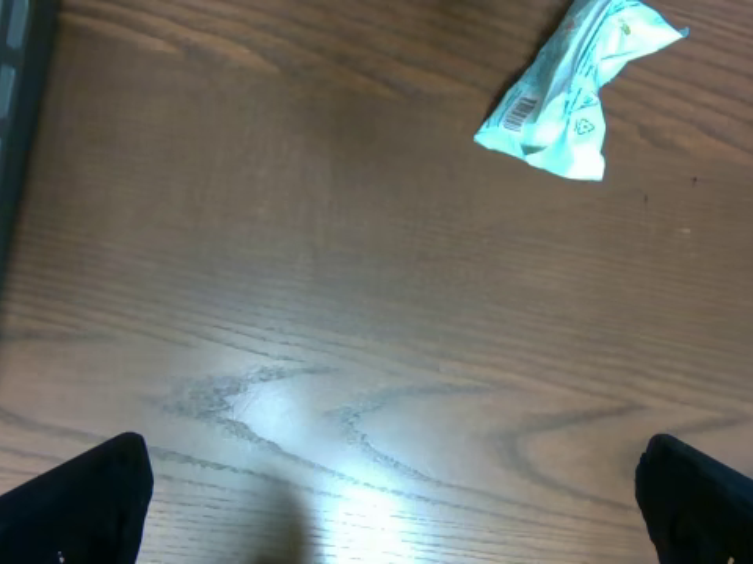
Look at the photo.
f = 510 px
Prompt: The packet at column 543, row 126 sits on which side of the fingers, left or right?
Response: Right

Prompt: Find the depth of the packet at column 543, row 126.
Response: 29.4 cm

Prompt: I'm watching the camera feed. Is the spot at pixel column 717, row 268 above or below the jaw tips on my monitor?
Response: Above

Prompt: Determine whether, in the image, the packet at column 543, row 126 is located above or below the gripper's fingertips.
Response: Above

